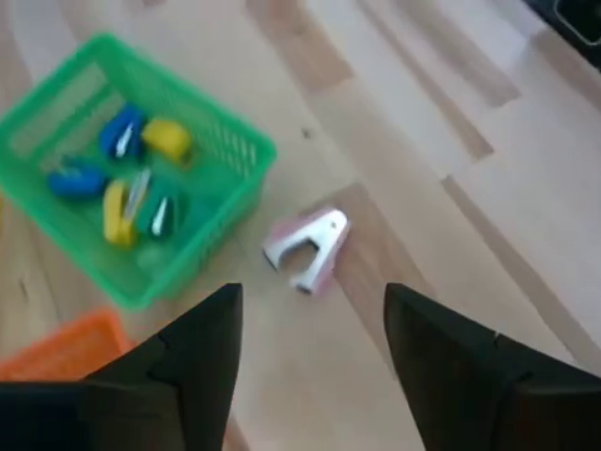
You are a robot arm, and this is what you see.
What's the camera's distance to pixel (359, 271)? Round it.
Its depth is about 25 centimeters.
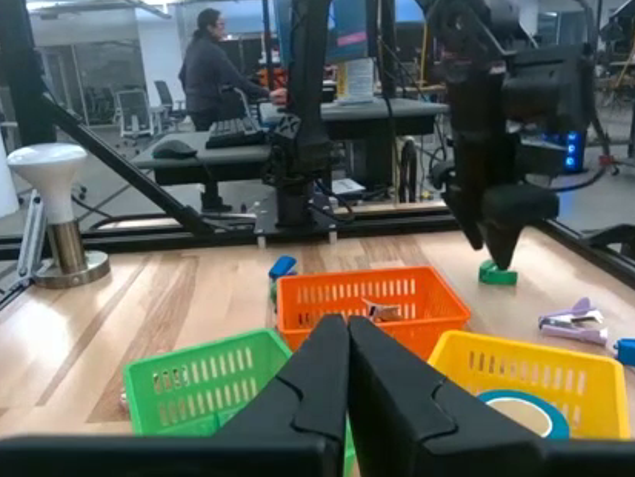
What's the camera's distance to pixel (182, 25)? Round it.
Its depth is about 400 centimeters.
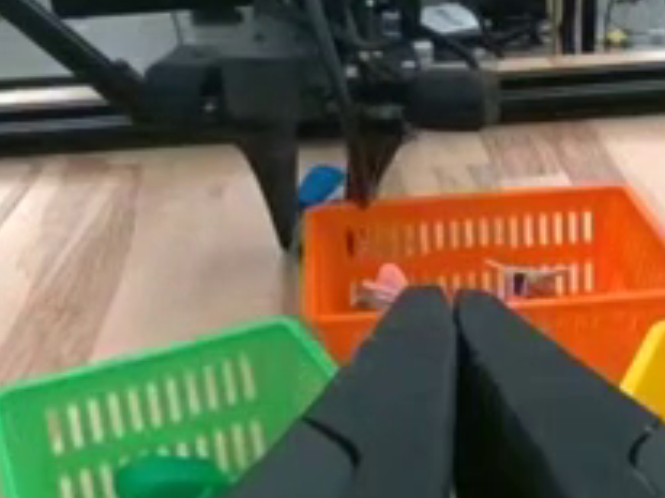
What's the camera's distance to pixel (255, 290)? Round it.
Its depth is about 54 centimeters.
